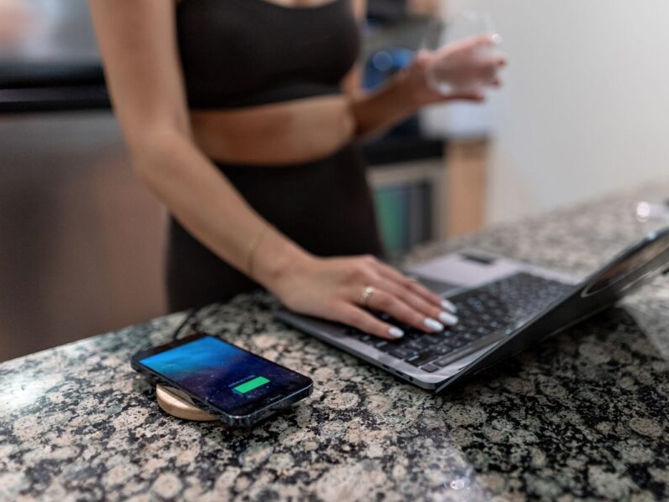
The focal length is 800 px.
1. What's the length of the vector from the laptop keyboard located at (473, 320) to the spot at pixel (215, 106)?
Approx. 35.4cm
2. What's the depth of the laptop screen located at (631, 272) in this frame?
Approx. 57.6cm
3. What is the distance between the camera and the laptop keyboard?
Approx. 64.3cm
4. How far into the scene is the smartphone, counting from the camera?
Approx. 53.1cm
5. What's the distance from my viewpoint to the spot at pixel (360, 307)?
Approx. 63.7cm
